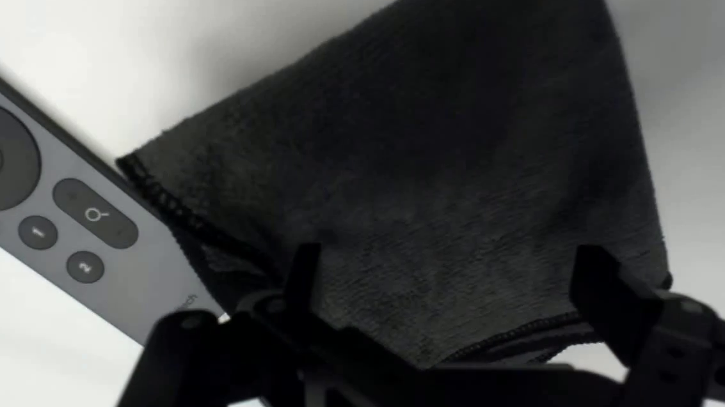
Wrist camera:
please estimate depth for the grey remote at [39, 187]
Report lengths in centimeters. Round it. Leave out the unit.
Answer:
16
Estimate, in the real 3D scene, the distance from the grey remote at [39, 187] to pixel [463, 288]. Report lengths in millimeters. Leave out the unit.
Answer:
162
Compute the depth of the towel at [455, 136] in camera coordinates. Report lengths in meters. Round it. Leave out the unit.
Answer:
0.17
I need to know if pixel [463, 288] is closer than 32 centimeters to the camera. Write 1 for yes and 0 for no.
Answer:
1
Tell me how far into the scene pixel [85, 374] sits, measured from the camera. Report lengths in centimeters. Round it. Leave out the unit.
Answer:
19
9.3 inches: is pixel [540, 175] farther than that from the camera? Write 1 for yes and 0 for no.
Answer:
0
